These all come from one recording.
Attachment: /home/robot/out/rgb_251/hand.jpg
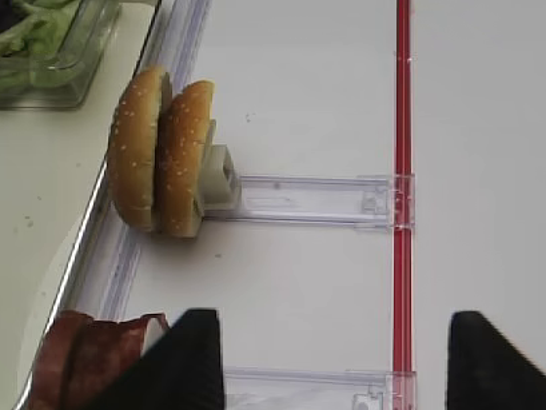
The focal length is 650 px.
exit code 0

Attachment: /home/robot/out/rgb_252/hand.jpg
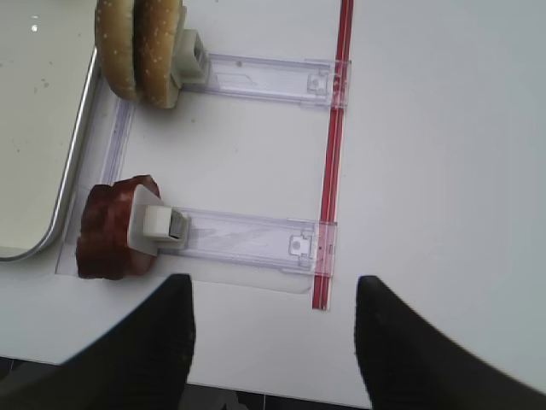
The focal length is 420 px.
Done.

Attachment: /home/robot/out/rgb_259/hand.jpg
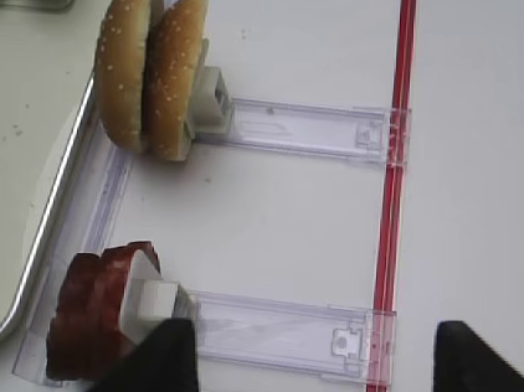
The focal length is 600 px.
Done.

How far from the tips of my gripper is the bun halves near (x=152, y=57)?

237 mm.

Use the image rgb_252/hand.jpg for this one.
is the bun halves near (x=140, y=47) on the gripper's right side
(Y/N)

N.

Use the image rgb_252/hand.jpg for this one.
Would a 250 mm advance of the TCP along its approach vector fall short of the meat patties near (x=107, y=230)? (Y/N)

N.

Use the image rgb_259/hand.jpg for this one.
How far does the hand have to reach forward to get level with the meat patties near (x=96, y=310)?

131 mm.

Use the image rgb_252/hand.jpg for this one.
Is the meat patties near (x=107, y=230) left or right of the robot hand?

Left.

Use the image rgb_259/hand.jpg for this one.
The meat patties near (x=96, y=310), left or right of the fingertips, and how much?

Left by 95 mm.

